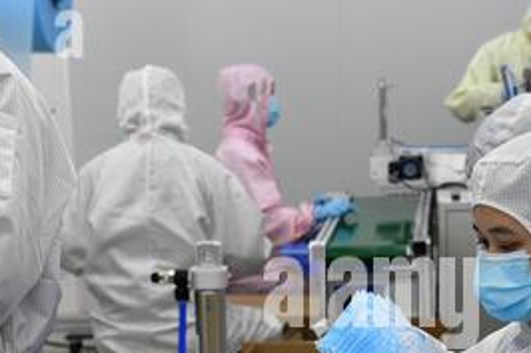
front-most of the green machine part @ (376, 230), the blue surgical mask @ (512, 288) ... blue surgical mask
